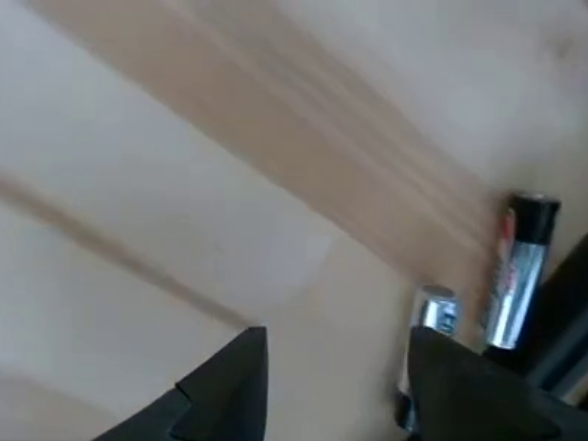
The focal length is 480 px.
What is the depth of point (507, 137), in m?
0.139
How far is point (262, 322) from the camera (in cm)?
14.8
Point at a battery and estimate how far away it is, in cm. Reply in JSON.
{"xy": [529, 215], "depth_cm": 13.9}
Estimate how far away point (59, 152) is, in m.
0.118
